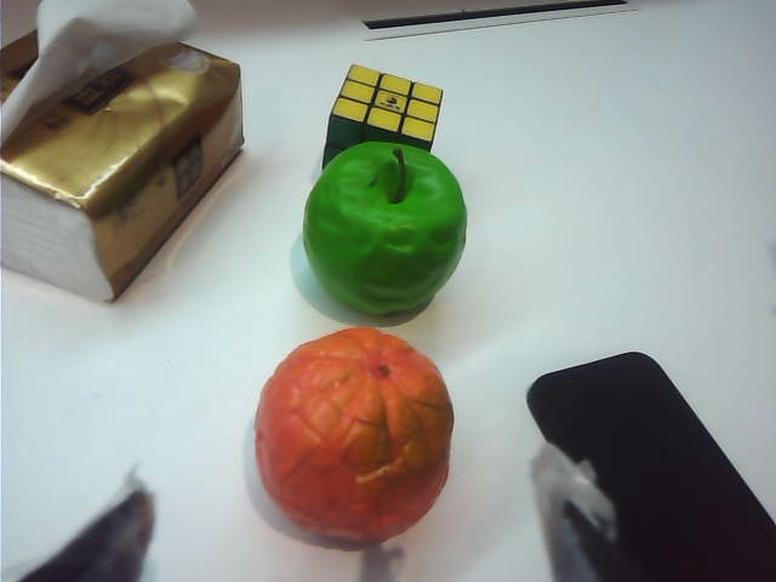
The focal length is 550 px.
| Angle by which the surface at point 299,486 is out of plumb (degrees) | 21 |
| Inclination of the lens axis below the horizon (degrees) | 49 |
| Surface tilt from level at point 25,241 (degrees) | 86 |
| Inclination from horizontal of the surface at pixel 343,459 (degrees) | 46 |
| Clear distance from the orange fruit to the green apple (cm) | 5 |
